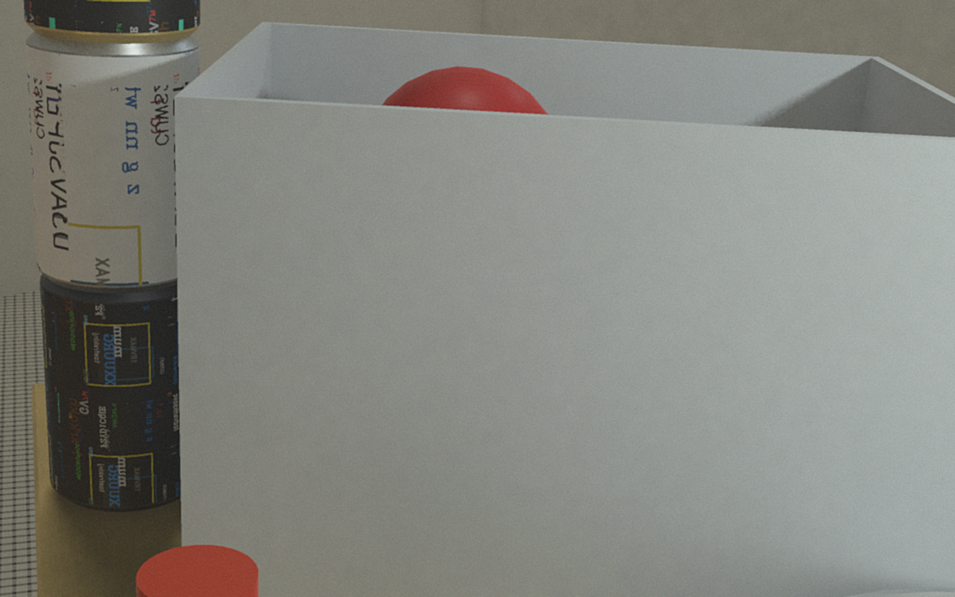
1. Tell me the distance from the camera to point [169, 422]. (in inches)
24.6 inches
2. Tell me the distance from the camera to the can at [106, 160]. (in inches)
22.5 inches
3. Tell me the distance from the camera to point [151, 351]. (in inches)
24.0 inches
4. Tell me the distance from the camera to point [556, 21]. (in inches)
159.8 inches
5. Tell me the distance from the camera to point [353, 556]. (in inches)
20.4 inches
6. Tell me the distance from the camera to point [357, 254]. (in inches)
18.8 inches
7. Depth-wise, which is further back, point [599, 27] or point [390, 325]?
point [599, 27]
